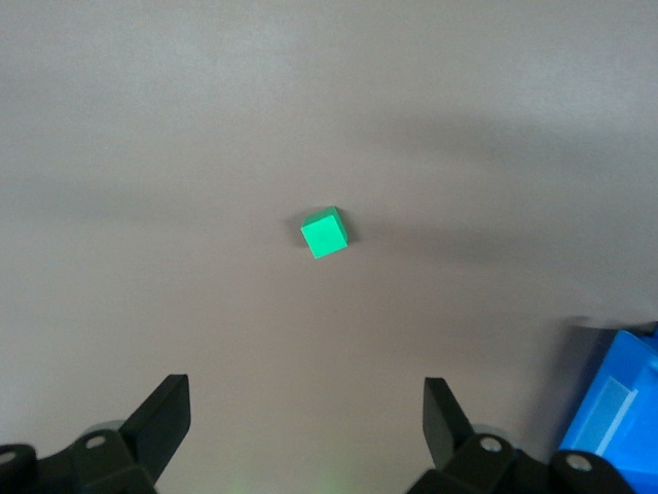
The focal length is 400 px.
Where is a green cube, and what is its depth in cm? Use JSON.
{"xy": [325, 233], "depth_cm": 37.7}
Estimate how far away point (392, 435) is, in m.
0.503
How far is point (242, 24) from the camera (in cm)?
34.6
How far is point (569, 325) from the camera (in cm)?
43.2
